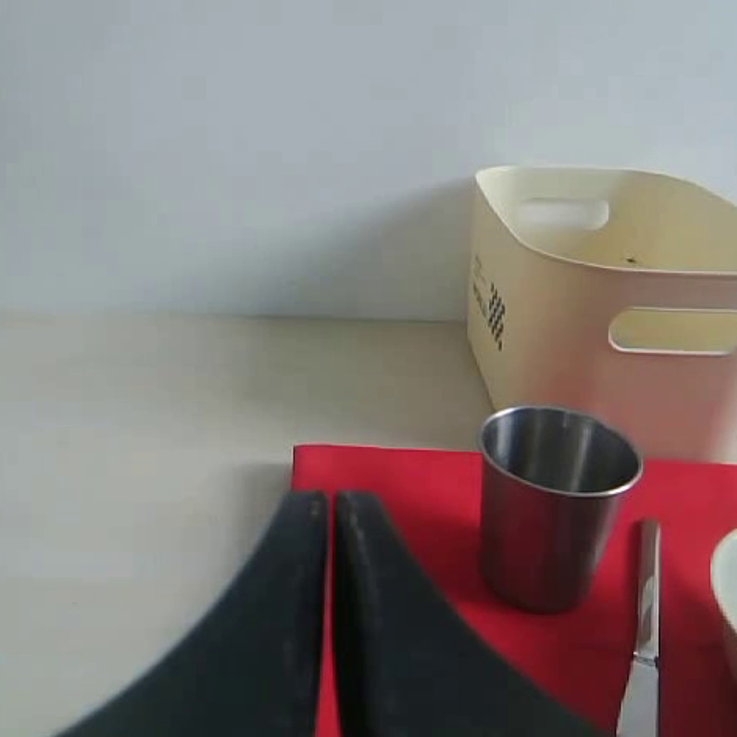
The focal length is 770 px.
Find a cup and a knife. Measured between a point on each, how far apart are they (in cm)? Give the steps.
Cup: at (560, 469), depth ≈ 42.1 cm
Knife: at (640, 701), depth ≈ 33.4 cm
Difference in the image plane ≈ 8.5 cm
Depth difference = 42.1 - 33.4 = 8.7 cm
Distance = sqrt(difference in the image plane^2 + depth difference^2) = sqrt(8.5^2 + 8.7^2) = 12.2 cm
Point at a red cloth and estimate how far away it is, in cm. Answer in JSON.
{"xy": [577, 651], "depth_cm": 36.4}
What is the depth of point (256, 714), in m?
0.06
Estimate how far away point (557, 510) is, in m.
0.35
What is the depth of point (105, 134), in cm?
63.8
